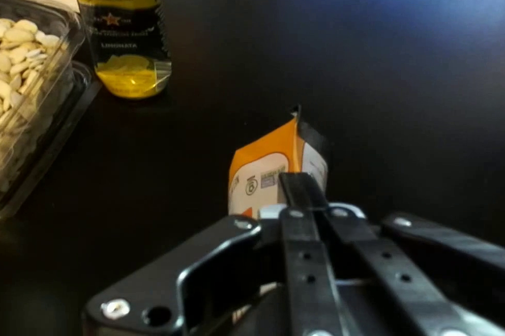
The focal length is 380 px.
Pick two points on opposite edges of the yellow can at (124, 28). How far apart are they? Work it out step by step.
True size ≈ 5.9 cm
Endpoints: (87, 33), (163, 23)
Size in pixels = √((163 - 87)² + (33 - 23)²) = 77 px
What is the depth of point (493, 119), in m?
0.367
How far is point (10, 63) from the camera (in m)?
0.310
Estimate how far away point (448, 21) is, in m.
0.439
